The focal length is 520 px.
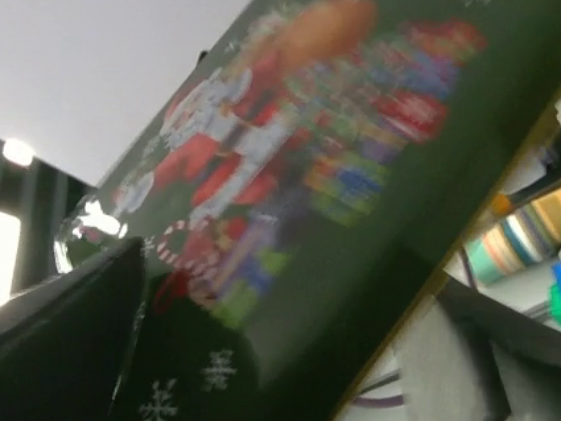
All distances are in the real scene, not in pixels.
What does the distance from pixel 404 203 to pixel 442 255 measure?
0.01m

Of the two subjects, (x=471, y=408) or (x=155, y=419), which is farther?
(x=155, y=419)

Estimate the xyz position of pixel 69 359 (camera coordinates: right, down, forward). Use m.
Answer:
(-0.039, 0.028, 0.097)

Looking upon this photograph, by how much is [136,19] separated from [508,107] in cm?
58.6

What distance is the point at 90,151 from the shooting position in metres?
0.76

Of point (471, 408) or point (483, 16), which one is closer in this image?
point (471, 408)

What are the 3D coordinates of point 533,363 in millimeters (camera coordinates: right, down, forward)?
(30, 18, 62)

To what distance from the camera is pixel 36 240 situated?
3025mm

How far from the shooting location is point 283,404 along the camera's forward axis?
0.10 meters

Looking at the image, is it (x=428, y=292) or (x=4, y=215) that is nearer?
(x=428, y=292)

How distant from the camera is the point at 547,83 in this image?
4.00 inches

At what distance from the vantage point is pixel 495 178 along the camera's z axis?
100mm

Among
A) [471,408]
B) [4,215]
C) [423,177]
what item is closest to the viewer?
[471,408]

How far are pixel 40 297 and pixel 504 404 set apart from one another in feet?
0.26

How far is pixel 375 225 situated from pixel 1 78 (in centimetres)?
67.5

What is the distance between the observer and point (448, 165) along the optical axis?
99 mm

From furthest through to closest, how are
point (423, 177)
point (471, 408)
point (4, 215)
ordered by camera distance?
1. point (4, 215)
2. point (423, 177)
3. point (471, 408)

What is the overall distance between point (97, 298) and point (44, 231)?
3.27 m

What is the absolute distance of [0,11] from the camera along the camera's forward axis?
569 millimetres

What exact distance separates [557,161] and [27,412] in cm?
60.4

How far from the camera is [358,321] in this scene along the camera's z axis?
9.8 cm

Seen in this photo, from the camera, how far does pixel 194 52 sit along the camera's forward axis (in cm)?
65.2

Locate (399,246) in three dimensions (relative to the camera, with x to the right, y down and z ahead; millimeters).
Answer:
(22, 7, 97)
